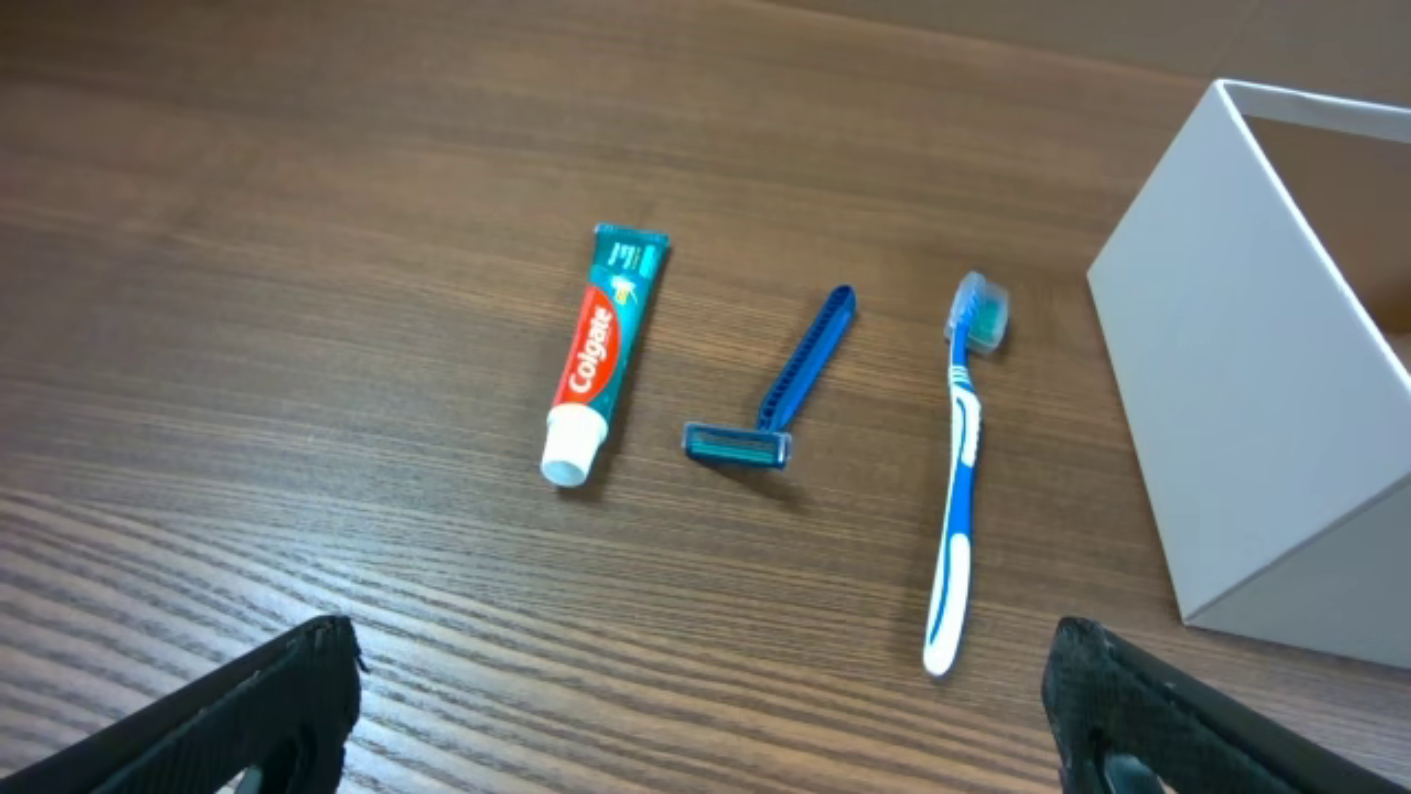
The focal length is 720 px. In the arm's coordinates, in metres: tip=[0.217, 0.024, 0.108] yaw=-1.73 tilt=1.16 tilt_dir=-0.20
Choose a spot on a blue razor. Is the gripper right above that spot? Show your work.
Blue razor: pixel (757, 448)
Going straight down, the gripper lands: below the image
Gap right in the image ≈ 0.029 m
Gap up in the image ≈ 0.117 m
Image right, in the arm's axes = (cos(yaw), sin(yaw)) = (cos(-1.73), sin(-1.73)) = (-0.159, -0.987)
Image up, in the arm's axes = (-sin(yaw), cos(yaw)) = (0.987, -0.159)
Move = gap right × image right + gap up × image up = 0.029 × (-0.159, -0.987) + 0.117 × (0.987, -0.159) = (0.111, -0.047) m
Target = tip + move = (0.217, 0.024) + (0.111, -0.047) = (0.328, -0.023) m
Distance to move = √(0.111² + (-0.047)²) = 0.121 m
Lined up (within 0.02 m)? 0.121 ≥ 0.02, so no
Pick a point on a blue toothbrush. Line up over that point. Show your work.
Blue toothbrush: pixel (977, 320)
Going straight down, the gripper lands: below the image
Gap right in the image ≈ 0.129 m
Gap up in the image ≈ 0.194 m
Image right, in the arm's axes = (cos(yaw), sin(yaw)) = (cos(-1.73), sin(-1.73)) = (-0.159, -0.987)
Image up, in the arm's axes = (-sin(yaw), cos(yaw)) = (0.987, -0.159)
Move = gap right × image right + gap up × image up = 0.129 × (-0.159, -0.987) + 0.194 × (0.987, -0.159) = (0.171, -0.158) m
Target = tip + move = (0.217, 0.024) + (0.171, -0.158) = (0.388, -0.134) m
Distance to move = √(0.171² + (-0.158)²) = 0.233 m
Lined up already (within 0.02 m)? 0.233 ≥ 0.02, so no
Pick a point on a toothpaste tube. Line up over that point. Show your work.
Toothpaste tube: pixel (629, 252)
Going straight down, the gripper lands: below the image
Gap right in the image ≈ -0.025 m
Gap up in the image ≈ 0.221 m
Image right, in the arm's axes = (cos(yaw), sin(yaw)) = (cos(-1.73), sin(-1.73)) = (-0.159, -0.987)
Image up, in the arm's axes = (-sin(yaw), cos(yaw)) = (0.987, -0.159)
Move = gap right × image right + gap up × image up = -0.025 × (-0.159, -0.987) + 0.221 × (0.987, -0.159) = (0.222, -0.010) m
Target = tip + move = (0.217, 0.024) + (0.222, -0.010) = (0.439, 0.014) m
Distance to move = √(0.222² + (-0.010)²) = 0.222 m
Lined up already (within 0.02 m)? 0.222 ≥ 0.02, so no
